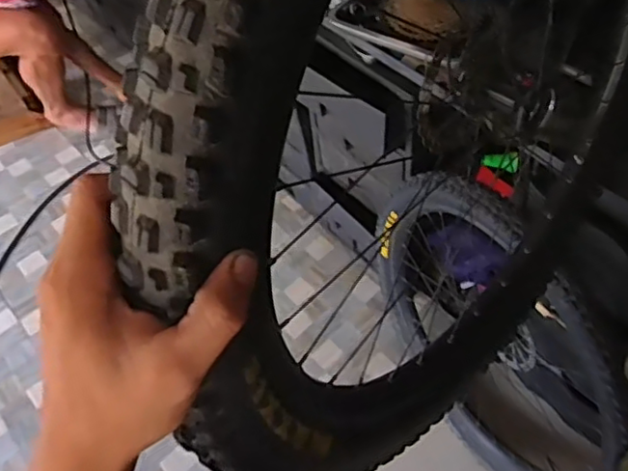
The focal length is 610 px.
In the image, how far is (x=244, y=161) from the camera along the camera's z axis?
28.1 cm

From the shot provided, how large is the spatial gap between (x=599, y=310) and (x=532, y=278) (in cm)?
26.3

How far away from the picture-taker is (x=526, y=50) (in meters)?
1.18

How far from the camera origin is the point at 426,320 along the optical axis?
1.52 m

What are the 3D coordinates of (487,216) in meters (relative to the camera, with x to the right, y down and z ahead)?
(0.300, -0.031, 1.015)

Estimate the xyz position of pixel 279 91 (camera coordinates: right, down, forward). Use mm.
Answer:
(-15, -67, 282)

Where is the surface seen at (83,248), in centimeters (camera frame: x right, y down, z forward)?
(-9.8, 0.2, 30.7)

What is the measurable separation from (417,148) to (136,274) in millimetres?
946

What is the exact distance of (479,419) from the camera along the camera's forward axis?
4.653 ft

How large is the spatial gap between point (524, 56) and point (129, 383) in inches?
43.83

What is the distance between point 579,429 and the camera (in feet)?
4.46

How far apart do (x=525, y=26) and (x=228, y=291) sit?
1069mm

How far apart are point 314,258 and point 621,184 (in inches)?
45.15

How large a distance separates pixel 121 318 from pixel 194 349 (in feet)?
0.13

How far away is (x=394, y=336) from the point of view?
1.59 m

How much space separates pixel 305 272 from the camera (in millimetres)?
1864

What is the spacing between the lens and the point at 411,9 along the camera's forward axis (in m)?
0.97

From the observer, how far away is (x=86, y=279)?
0.31m
